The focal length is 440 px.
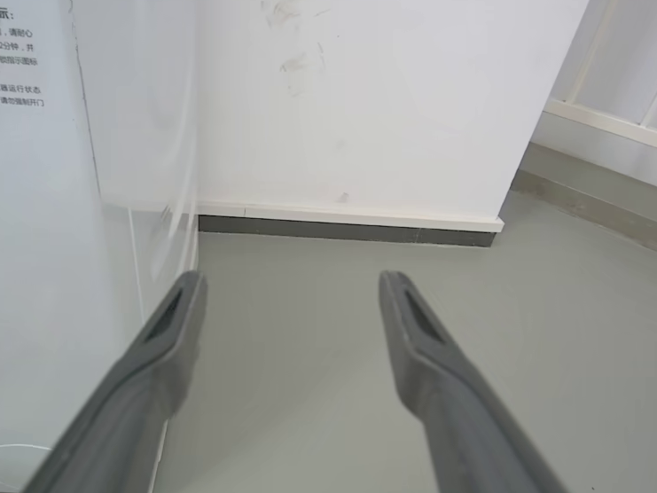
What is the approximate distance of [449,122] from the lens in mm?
899

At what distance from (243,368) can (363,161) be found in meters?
0.487

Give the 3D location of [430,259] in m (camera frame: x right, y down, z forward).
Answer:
(0.226, 0.028, 1.001)

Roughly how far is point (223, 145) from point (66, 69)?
67.9 centimetres

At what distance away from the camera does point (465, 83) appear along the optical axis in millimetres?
861

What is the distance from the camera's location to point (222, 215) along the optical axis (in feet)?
3.128

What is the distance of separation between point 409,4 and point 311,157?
31.8 cm

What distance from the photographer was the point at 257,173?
91.6 cm

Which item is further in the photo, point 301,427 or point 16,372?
point 301,427

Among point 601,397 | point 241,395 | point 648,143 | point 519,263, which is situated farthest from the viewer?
point 648,143

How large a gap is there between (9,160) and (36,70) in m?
0.057

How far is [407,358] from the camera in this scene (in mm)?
90

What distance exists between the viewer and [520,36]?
0.830 meters

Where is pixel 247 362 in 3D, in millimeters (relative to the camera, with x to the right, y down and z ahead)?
(-130, 187, 694)

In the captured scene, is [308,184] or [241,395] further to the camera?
[308,184]

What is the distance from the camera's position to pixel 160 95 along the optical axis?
0.423 metres

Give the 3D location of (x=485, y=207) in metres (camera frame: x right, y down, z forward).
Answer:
(0.349, -0.088, 1.018)

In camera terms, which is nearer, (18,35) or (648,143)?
(18,35)

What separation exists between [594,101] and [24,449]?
1590 millimetres

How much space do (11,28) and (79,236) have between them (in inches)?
4.73

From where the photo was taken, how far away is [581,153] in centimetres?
145.8

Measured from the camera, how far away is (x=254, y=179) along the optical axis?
36.30 inches

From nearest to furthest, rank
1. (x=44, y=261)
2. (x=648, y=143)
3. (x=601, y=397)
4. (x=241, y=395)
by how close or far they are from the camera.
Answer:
(x=44, y=261) < (x=241, y=395) < (x=601, y=397) < (x=648, y=143)
